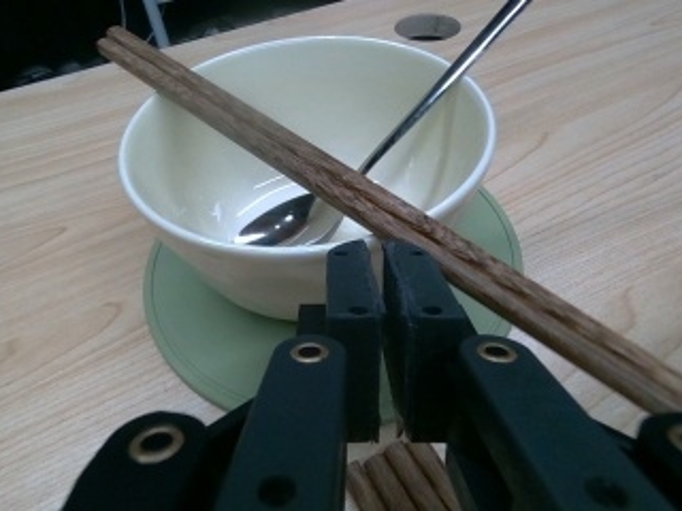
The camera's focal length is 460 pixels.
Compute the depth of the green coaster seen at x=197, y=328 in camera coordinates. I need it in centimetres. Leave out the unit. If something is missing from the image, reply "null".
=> 17.8
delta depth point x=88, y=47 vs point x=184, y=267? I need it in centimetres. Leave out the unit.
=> 148.2
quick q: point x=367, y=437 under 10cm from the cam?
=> yes
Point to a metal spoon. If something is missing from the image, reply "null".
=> x=440, y=88
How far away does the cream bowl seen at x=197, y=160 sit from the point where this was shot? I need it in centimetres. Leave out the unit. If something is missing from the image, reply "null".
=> 18.5
